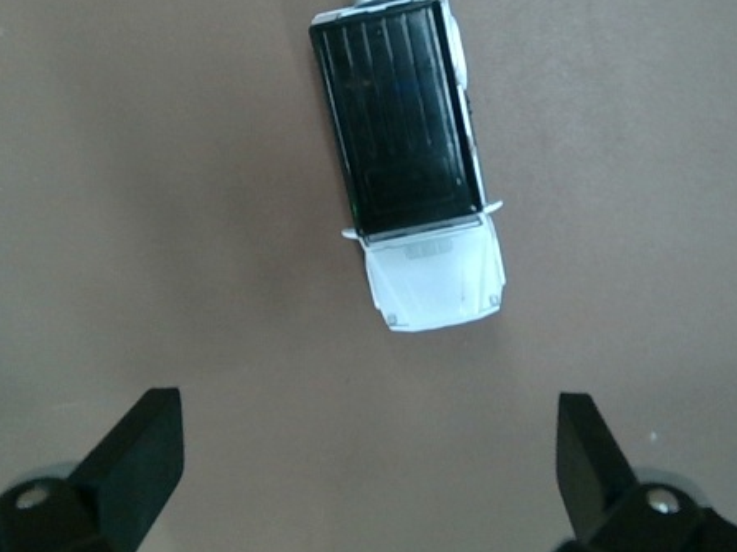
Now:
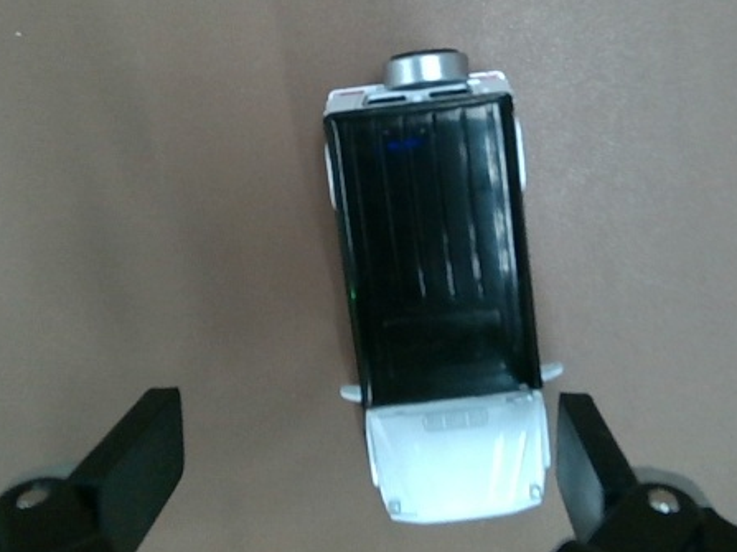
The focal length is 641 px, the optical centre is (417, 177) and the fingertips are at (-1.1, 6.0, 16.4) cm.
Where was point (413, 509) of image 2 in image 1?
[405, 321]
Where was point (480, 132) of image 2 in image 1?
[420, 28]
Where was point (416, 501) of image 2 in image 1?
[407, 314]
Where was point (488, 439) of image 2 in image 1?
[454, 260]
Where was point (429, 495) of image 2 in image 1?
[416, 308]
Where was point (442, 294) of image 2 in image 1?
[403, 148]
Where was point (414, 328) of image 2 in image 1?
[388, 175]
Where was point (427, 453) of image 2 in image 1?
[411, 275]
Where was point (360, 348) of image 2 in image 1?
[352, 196]
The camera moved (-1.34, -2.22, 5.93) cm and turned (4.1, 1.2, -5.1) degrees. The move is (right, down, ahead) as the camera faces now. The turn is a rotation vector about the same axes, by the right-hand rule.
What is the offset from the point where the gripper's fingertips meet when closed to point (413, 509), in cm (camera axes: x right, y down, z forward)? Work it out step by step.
In image 1: (405, 321)
Lens distortion: small
With the camera's turn undone = (405, 321) rotated by (-4.1, -1.2, 5.1) degrees = (376, 368)
Disparity in y = 368 - 509 = -141 px
Pixels from centre = 368 - 177 = 191 px
Depth = (focal length * move down - pixels from centre * move ahead) / disparity = (641 * (-2.22) - 191 * 5.93) / (-141) = (-1423.02 - 1132.63) / (-141) = -2555.65 / (-141) = 18.1 cm
Right of the camera = (x - centre x) * depth / focal length = (413 - 417) * 18.1 / 641 = -0.1 cm
Down from the camera = (y - centre y) * depth / focal length = (509 - 177) * 18.1 / 641 = 9.4 cm
From the fingertips = (right, down, depth) - fingertips = (-0.1, 9.4, 18.1) - (-1.1, 6.0, 16.4) = (1.0, 3.4, 1.7) cm
Between the fingers? no
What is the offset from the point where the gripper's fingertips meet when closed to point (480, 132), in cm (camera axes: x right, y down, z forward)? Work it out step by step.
In image 1: (420, 28)
Lens distortion: small
With the camera's turn undone = (420, 28) rotated by (-4.1, -1.2, 5.1) degrees = (418, 76)
Disparity in x = 418 - 480 = -62 px
Pixels from centre = 418 - 417 = 1 px
Depth = (focal length * move right - pixels from centre * move ahead) / disparity = (641 * (-1.34) - 1 * 5.93) / (-62) = (-858.94 - 5.93) / (-62) = -864.87 / (-62) = 13.9 cm
Right of the camera = (x - centre x) * depth / focal length = (480 - 417) * 13.9 / 641 = 1.4 cm
Down from the camera = (y - centre y) * depth / focal length = (132 - 177) * 13.9 / 641 = -1.0 cm
From the fingertips = (right, down, depth) - fingertips = (1.4, -1.0, 13.9) - (-1.1, 6.0, 16.4) = (2.5, -7.0, -2.5) cm
Between the fingers? no
